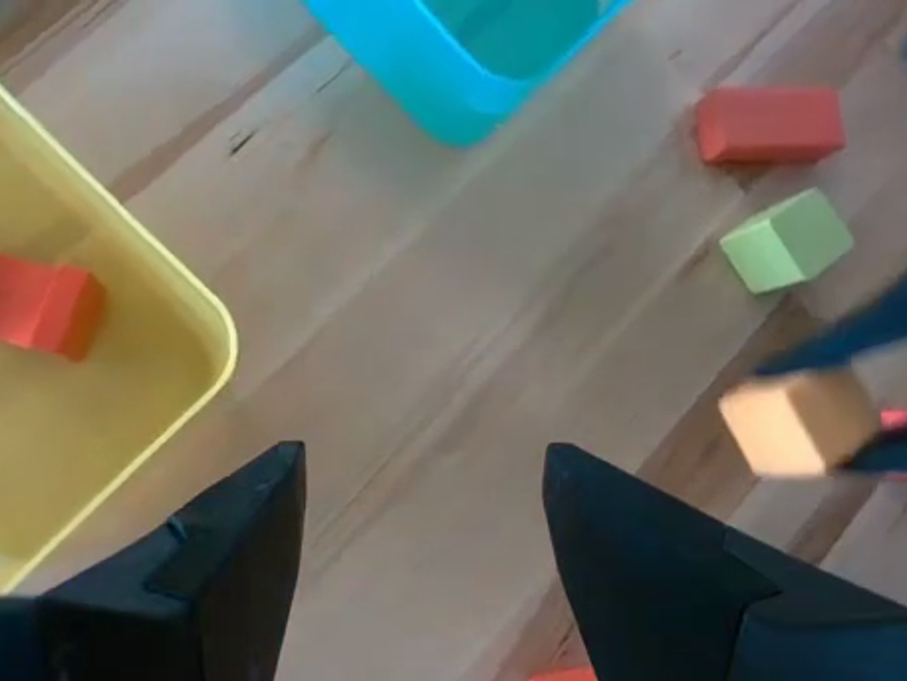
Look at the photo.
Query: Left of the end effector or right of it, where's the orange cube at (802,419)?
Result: Right.
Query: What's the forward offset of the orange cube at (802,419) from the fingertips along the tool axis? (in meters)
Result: 0.102 meters.
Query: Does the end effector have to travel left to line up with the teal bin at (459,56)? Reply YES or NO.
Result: NO.
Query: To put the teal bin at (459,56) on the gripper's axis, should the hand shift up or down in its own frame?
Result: Up.
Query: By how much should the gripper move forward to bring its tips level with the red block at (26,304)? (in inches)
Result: 4.5 inches.
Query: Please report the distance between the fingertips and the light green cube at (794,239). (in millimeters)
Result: 232 millimeters.
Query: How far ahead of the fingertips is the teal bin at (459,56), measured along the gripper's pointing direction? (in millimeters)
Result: 134 millimeters.
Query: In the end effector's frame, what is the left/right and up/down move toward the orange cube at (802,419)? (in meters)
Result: 0.135 meters right, 0.037 meters down.
